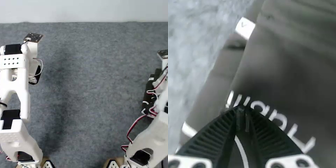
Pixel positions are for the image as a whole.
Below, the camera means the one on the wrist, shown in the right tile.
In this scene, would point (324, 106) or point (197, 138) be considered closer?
point (197, 138)

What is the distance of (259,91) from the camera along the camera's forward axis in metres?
0.131

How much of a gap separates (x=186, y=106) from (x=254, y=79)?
0.217 feet

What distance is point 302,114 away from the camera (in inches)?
5.12

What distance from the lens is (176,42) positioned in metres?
0.122

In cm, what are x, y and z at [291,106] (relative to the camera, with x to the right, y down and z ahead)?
(3.2, 1.8, 13.0)

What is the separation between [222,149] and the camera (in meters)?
0.085

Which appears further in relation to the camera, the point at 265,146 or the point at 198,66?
the point at 198,66

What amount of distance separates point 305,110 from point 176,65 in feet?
0.366

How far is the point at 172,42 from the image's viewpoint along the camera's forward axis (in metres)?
0.122

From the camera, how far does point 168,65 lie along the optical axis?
0.422 ft

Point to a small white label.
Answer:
[245, 28]

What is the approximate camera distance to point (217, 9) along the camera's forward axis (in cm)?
11.6

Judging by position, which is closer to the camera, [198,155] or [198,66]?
[198,155]

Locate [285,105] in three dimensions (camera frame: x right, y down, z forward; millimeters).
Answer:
(27, 18, 131)

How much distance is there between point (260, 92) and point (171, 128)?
0.307ft

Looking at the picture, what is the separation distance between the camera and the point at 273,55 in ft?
0.420

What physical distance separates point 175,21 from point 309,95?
0.384ft
